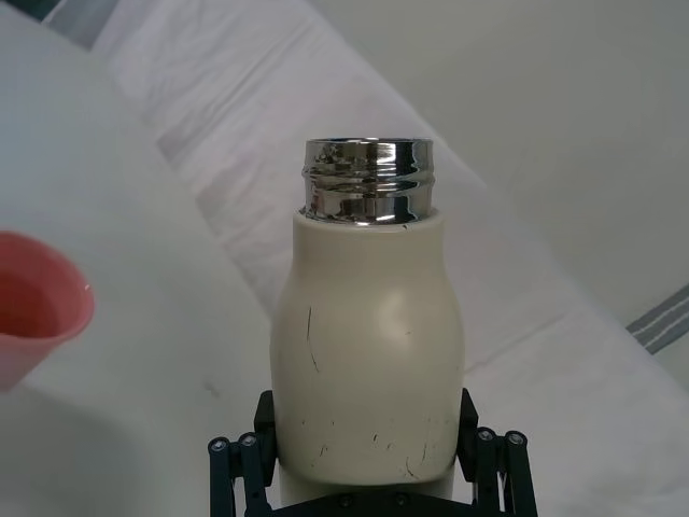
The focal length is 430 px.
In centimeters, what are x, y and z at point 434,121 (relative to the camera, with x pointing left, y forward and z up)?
(-16.1, 79.6, 27.1)

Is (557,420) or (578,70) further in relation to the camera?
(578,70)

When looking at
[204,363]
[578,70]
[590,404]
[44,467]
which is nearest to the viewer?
[44,467]

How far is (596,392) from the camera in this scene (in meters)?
0.45

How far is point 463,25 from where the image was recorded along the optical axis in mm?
786

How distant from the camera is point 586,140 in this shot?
2.284ft

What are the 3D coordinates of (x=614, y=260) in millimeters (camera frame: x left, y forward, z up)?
(-415, 657, 8)

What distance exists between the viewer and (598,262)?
667mm

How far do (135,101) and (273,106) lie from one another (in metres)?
0.28

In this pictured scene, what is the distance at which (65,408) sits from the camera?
25.6 cm

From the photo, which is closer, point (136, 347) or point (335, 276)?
point (335, 276)

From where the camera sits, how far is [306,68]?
618 millimetres

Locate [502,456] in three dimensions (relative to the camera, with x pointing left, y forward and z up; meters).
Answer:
(-0.053, 0.146, -0.066)

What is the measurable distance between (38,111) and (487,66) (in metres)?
0.69

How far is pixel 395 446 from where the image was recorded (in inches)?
5.24

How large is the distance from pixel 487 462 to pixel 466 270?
381 millimetres

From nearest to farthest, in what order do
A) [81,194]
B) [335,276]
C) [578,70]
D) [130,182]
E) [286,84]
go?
1. [335,276]
2. [81,194]
3. [130,182]
4. [286,84]
5. [578,70]

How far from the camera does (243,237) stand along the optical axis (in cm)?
63.0

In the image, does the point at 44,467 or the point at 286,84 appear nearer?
the point at 44,467

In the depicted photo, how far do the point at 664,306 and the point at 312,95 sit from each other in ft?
1.97

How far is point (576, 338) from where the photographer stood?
0.46m

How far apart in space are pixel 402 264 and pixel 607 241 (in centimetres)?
67.1

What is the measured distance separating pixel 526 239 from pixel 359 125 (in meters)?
0.27
